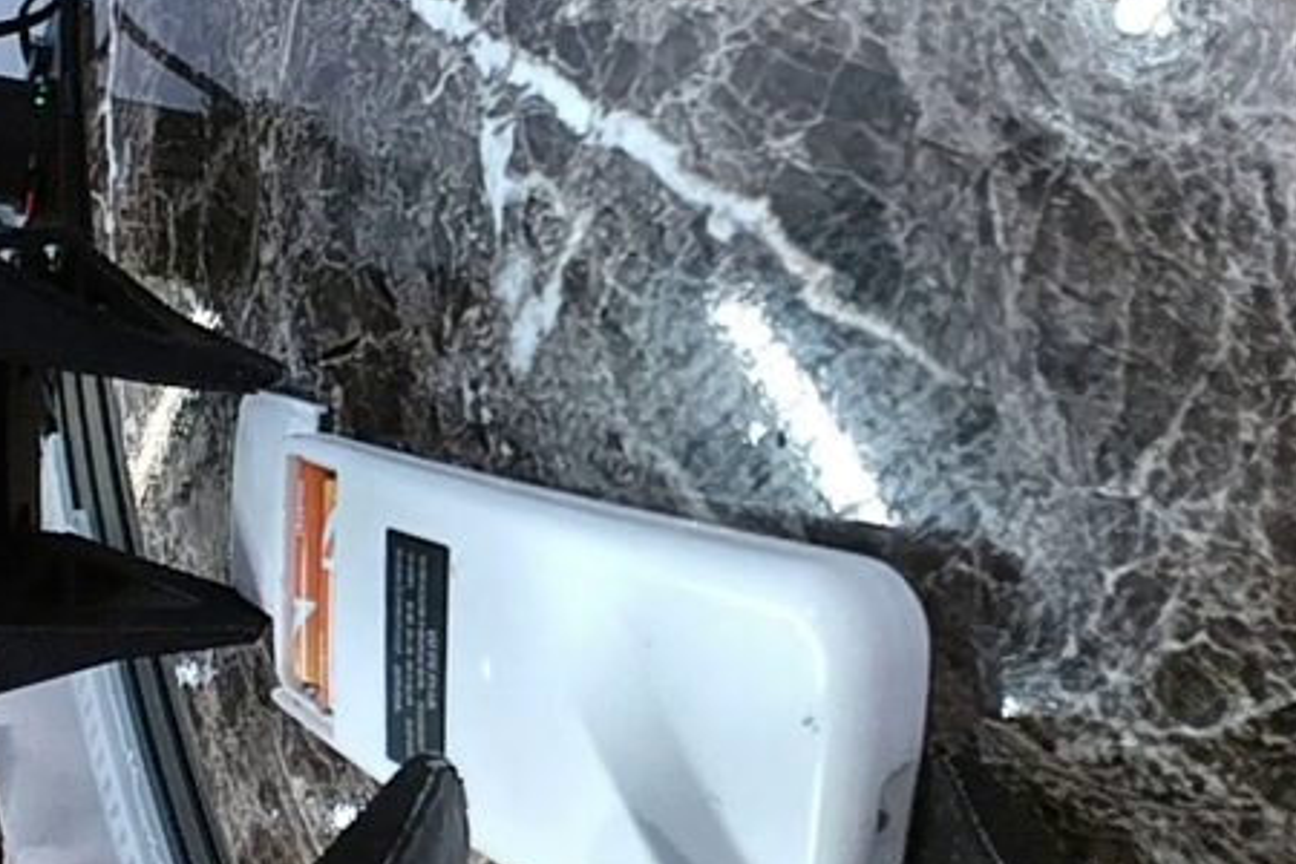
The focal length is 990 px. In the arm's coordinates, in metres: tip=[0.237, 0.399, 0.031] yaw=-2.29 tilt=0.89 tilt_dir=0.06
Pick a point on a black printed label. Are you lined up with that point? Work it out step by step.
Black printed label: at (416, 563)
Spot straight below the gripper: (705, 801)
Error right in the picture ~ -0.056 m
Error up in the picture ~ 0.020 m
Picture right, in the arm's axes = (cos(yaw), sin(yaw)) = (cos(-2.29), sin(-2.29)) = (-0.659, -0.752)
Picture up, in the arm's axes = (-sin(yaw), cos(yaw)) = (0.752, -0.659)
Move = error right * picture right + error up * picture up = -0.056 * (-0.659, -0.752) + 0.020 * (0.752, -0.659) = (0.052, 0.029) m
Target = tip + move = (0.237, 0.399) + (0.052, 0.029) = (0.289, 0.428) m
Length of the move = sqrt(0.052**2 + 0.029**2) = 0.060 m
Lined up (within 0.02 m)? 0.060 >= 0.02, so no
